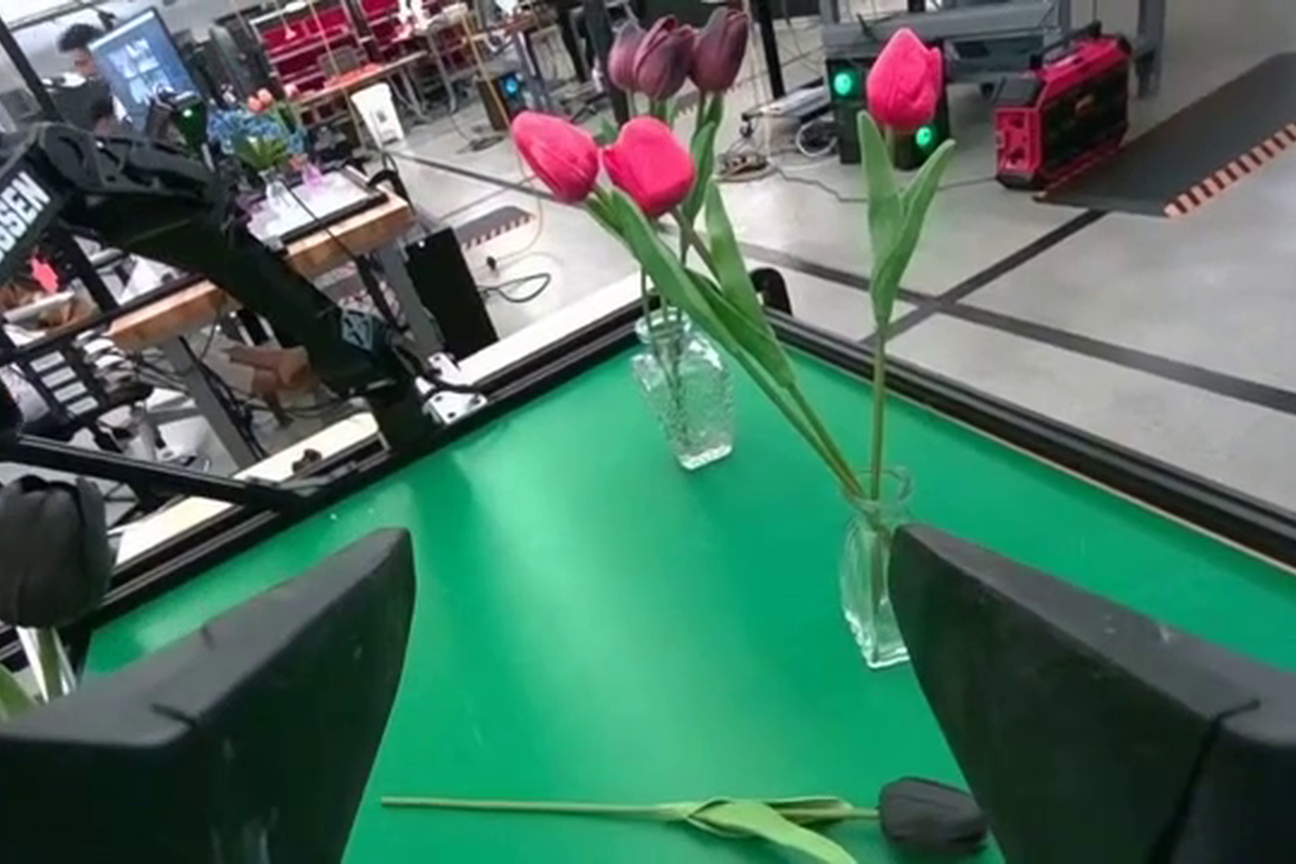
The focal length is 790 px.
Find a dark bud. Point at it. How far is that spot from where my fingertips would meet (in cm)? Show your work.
Where the fingertips would meet: pixel (666, 564), depth ≈ 10.9 cm
Dark bud: pixel (46, 553), depth ≈ 23.9 cm
Forward = object depth − fingertip depth = 23.9 − 10.9 = 13.0 cm
Right of the fingertips ≈ -17.8 cm
Down from the fingertips ≈ 1.9 cm
Total distance = √(forward² + right² + down²) = √(13.0² + (-17.8)² + 1.9²) = 22.1 cm
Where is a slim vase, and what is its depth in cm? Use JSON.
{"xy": [867, 584], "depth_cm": 44.7}
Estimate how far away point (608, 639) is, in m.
0.550
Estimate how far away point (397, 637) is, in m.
0.097
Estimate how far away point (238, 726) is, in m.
0.061
